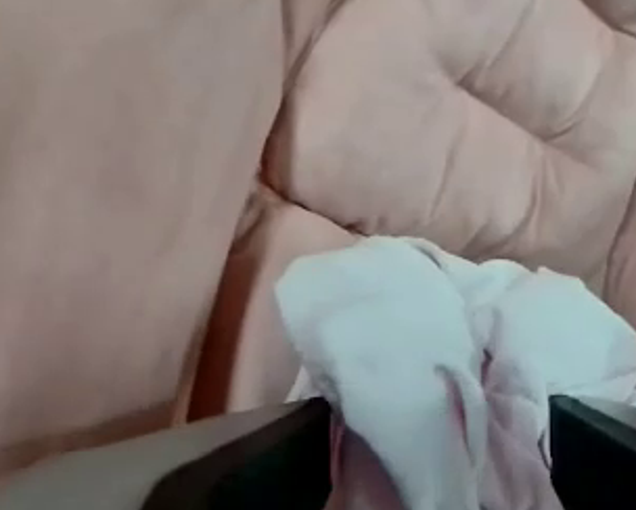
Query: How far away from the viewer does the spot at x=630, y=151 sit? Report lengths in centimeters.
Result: That's 19.3 cm.
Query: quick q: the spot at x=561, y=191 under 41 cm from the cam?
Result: Yes
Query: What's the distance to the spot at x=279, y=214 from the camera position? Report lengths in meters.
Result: The camera is 0.197 m from the spot at x=279, y=214.
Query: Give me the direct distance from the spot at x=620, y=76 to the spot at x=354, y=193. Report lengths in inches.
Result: Roughly 10.9 in.
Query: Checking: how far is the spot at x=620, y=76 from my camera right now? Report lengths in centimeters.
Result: Approximately 17.5 cm.
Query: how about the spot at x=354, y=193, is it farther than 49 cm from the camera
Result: No
